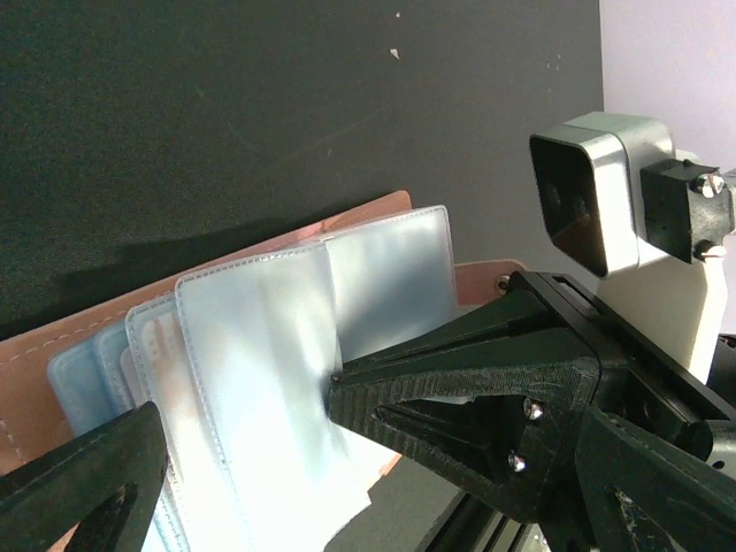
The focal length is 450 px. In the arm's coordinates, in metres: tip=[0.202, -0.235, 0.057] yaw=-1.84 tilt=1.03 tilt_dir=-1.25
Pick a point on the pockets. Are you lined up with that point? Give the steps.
Pockets: pixel (265, 345)
Going straight down, the gripper lands at: (255, 409)
Gap right in the image: about 0.002 m
Gap up in the image: about 0.017 m
Image right, in the arm's axes = (cos(yaw), sin(yaw)) = (cos(-1.84), sin(-1.84)) = (-0.266, -0.964)
Image up, in the arm's axes = (-sin(yaw), cos(yaw)) = (0.964, -0.266)
Move = gap right * image right + gap up * image up = 0.002 * (-0.266, -0.964) + 0.017 * (0.964, -0.266) = (0.016, -0.006) m
Goal = tip + move = (0.202, -0.235) + (0.016, -0.006) = (0.218, -0.241) m
Length of the move = sqrt(0.016^2 + (-0.006)^2) = 0.017 m
Lined up (within 0.02 m)? 0.017 < 0.02, so yes
